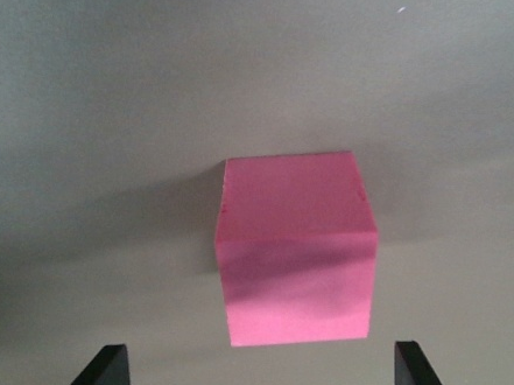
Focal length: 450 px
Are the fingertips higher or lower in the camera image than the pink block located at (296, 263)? lower
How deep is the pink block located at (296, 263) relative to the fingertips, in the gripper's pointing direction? roughly 0.006 m
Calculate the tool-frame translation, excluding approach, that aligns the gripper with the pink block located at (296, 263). right: 0.012 m; up: 0.030 m
